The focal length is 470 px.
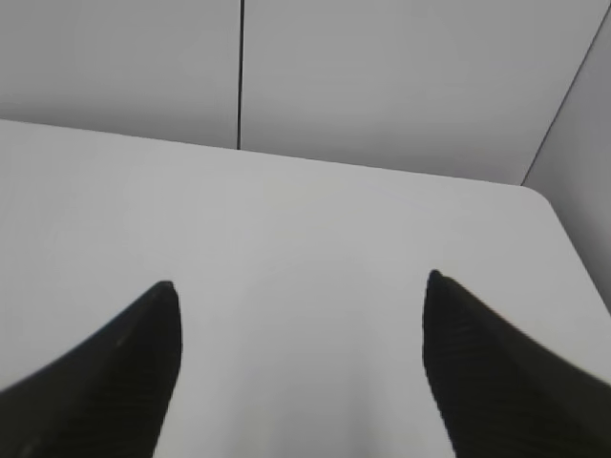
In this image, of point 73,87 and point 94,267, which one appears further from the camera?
point 73,87

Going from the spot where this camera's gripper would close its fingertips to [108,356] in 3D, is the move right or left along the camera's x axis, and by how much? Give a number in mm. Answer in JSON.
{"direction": "left", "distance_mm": 34}

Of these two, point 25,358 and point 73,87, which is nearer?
point 25,358

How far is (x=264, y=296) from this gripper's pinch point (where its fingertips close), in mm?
276

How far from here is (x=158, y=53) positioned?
1.777ft

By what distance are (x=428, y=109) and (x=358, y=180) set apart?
0.158 meters

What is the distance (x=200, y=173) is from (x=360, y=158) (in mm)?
242

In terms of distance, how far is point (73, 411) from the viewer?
0.068 metres

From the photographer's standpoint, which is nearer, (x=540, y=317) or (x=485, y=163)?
(x=540, y=317)

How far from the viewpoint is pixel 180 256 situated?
1.358 feet

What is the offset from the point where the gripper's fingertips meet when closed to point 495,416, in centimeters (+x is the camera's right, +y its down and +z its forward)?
(3.4, 1.0, -4.0)

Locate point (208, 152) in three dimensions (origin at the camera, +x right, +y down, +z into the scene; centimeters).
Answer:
(-11.5, -6.9, 54.2)

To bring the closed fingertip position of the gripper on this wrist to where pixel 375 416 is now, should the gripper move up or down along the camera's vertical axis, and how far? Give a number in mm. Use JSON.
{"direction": "down", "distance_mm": 115}

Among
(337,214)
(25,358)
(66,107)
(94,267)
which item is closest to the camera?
(25,358)

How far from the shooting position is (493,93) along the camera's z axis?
600 millimetres

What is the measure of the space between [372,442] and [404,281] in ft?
0.493

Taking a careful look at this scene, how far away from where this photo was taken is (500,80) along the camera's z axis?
23.24 inches

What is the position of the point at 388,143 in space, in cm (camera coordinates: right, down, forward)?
(11.0, -9.3, 64.1)

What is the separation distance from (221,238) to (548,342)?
296 millimetres

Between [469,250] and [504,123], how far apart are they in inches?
9.76

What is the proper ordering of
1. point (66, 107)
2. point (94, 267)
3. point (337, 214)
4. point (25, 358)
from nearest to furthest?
1. point (25, 358)
2. point (94, 267)
3. point (337, 214)
4. point (66, 107)

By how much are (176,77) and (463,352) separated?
0.537m

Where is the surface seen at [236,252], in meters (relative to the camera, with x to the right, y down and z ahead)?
(-0.065, 0.037, 0.425)

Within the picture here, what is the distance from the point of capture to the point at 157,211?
45.4 centimetres

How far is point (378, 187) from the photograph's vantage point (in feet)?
1.742

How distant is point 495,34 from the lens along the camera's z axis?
1.813ft

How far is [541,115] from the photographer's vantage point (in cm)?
62.5
